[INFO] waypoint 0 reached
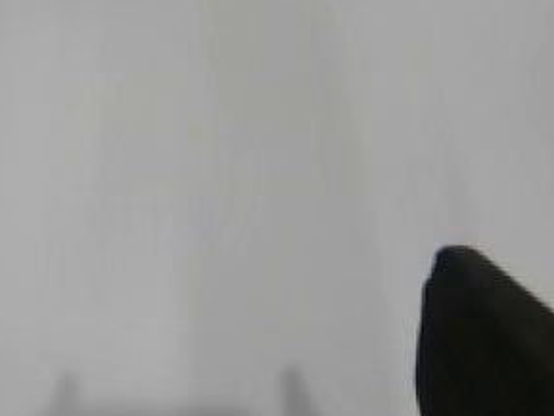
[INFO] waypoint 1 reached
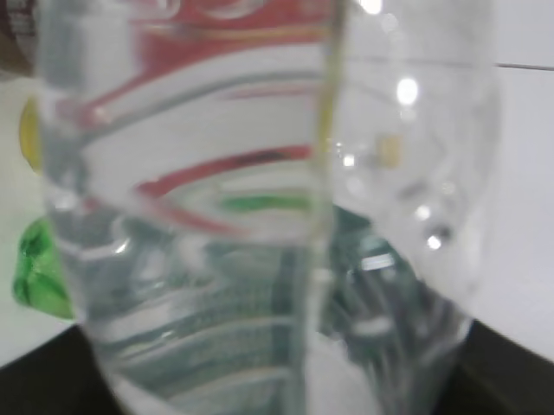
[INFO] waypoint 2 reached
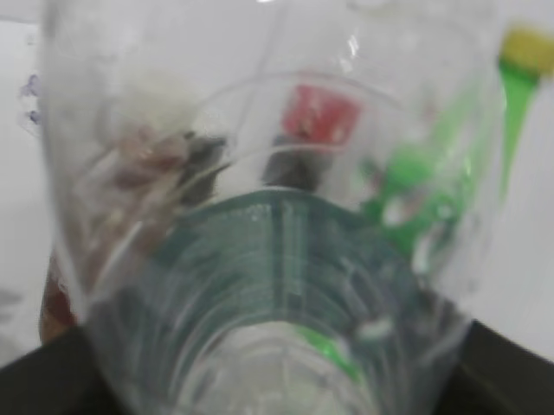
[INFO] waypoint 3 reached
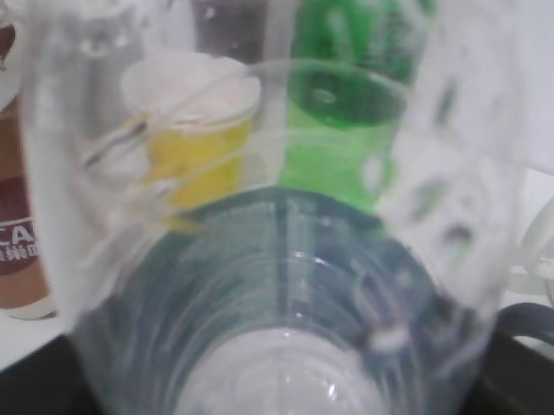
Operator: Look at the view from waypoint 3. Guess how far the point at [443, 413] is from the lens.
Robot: The image puts the point at [443, 413] at a depth of 7.1 cm.
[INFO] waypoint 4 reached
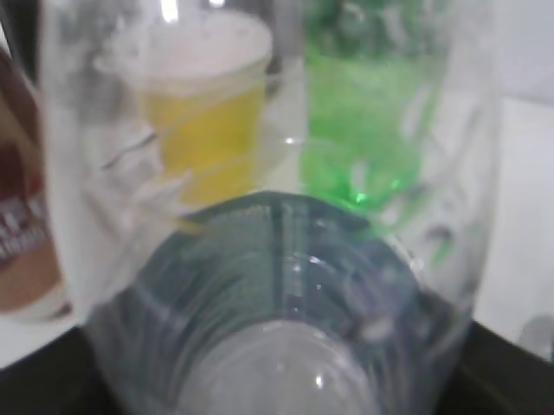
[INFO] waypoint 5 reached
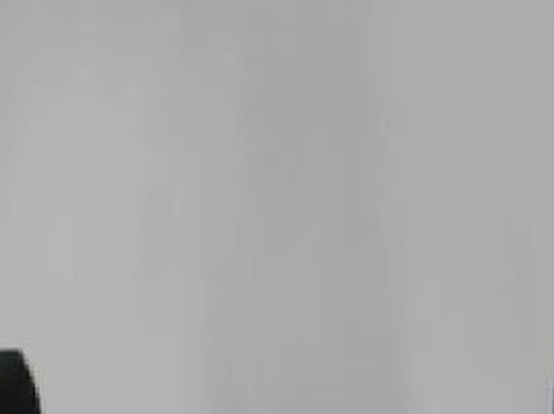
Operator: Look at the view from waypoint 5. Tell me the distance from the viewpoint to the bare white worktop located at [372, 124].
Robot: The bare white worktop located at [372, 124] sits 35.7 cm from the camera.
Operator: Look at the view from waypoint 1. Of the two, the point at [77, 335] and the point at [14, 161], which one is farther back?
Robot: Out of the point at [77, 335] and the point at [14, 161], the one further from the camera is the point at [14, 161].
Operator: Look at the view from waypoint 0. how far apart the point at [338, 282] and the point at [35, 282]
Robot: The direct distance between the point at [338, 282] and the point at [35, 282] works out to 9.9 cm.
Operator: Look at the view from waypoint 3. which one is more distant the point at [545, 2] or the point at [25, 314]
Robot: When the point at [545, 2] and the point at [25, 314] are compared by camera distance, the farther is the point at [545, 2].
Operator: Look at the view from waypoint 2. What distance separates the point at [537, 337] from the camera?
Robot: The scene depth at the point at [537, 337] is 34.0 cm.
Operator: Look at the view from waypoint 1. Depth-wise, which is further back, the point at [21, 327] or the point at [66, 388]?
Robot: Between the point at [21, 327] and the point at [66, 388], the one lying at greater depth is the point at [21, 327].
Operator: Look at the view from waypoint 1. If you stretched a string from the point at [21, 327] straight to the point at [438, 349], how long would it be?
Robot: The actual distance between the point at [21, 327] and the point at [438, 349] is close to 23.1 cm.
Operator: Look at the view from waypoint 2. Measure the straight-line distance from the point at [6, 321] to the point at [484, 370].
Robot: The point at [6, 321] and the point at [484, 370] are 22.9 cm apart.
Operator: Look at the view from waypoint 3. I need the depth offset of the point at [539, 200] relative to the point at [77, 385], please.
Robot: The offset in depth of the point at [539, 200] relative to the point at [77, 385] is 23.4 cm.
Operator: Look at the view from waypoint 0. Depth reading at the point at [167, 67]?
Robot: The image puts the point at [167, 67] at a depth of 35.6 cm.
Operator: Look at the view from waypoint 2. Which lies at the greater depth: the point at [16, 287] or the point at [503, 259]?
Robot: From the camera's viewpoint, the farther of the point at [16, 287] and the point at [503, 259] is the point at [503, 259].
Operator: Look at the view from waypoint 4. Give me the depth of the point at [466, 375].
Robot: The camera sees the point at [466, 375] at a depth of 6.3 cm.
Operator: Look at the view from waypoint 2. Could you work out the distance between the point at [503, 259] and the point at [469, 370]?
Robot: Measured point to point, the point at [503, 259] and the point at [469, 370] are 31.7 cm apart.
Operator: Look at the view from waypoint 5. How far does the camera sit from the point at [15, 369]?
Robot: The distance from the camera to the point at [15, 369] comes out to 11.2 cm.
